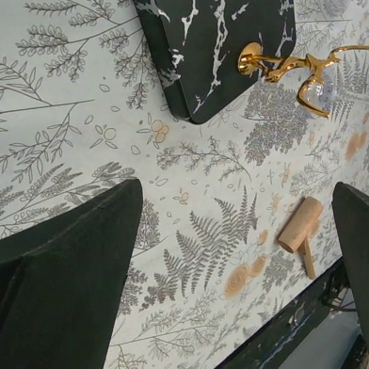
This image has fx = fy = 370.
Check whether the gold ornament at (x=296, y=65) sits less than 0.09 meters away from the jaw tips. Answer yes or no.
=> no
